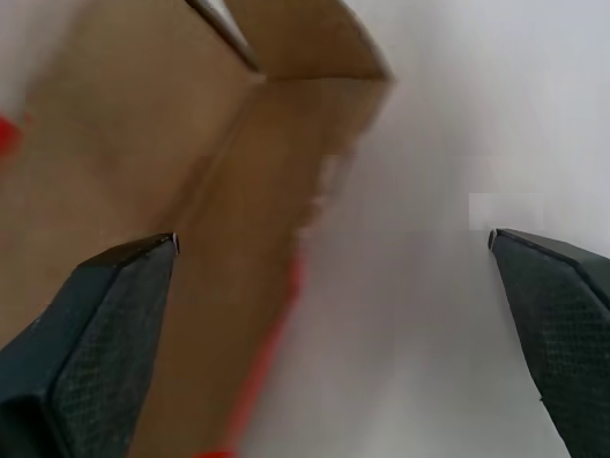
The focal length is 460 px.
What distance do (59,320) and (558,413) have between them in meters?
0.08

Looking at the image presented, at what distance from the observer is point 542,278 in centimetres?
8.0

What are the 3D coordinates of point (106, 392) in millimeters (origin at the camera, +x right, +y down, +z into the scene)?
(-28, 23, 66)

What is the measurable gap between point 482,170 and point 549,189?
0.64 inches

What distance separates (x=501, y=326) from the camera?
0.334ft

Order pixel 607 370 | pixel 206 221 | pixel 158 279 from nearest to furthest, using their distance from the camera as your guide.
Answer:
pixel 607 370
pixel 158 279
pixel 206 221

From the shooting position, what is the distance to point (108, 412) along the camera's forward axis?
2.64 inches

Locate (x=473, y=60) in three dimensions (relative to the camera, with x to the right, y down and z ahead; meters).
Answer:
(0.047, -0.047, 0.125)

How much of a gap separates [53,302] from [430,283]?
3.16 inches

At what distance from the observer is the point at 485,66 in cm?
12.3

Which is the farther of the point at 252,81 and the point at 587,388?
the point at 252,81

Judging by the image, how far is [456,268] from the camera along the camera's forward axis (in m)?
0.11

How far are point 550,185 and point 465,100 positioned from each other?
1.27 inches

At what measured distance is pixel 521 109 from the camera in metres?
0.12

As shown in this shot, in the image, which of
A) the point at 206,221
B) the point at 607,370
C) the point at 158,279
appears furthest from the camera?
the point at 206,221

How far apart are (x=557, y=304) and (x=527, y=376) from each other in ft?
0.09

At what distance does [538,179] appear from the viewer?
0.11m

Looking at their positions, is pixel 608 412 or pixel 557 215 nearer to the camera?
pixel 608 412

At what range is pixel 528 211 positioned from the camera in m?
0.11

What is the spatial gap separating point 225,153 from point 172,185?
0.02 meters

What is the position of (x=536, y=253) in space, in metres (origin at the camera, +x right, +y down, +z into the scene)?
(0.042, 0.004, 0.082)

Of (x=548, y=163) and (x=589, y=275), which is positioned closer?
(x=589, y=275)

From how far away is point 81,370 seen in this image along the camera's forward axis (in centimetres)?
6.0
